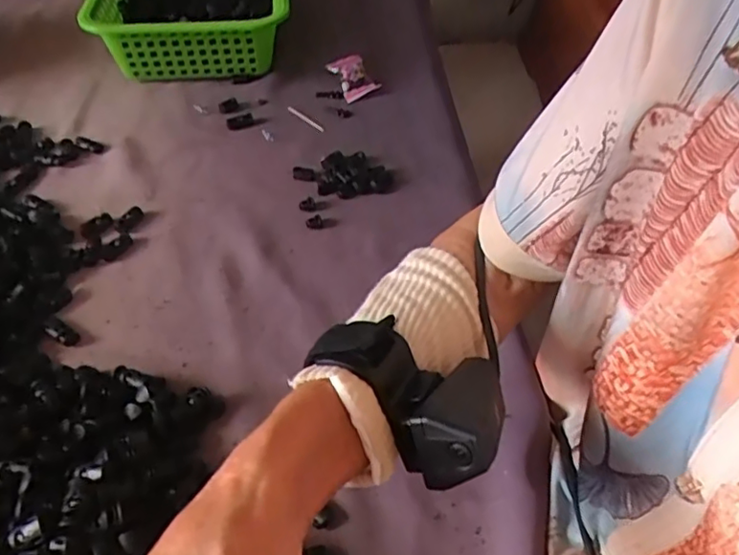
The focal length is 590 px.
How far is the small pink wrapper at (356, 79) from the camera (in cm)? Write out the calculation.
Edges: (342, 58), (365, 96)
Actual size ≈ 5.1 cm
Size in the image = √((365 - 342)² + (96 - 58)²) = 44 px
Distance = focal length × actual size / size in the image = 590 × 5.1 / 44 = 68.4 cm
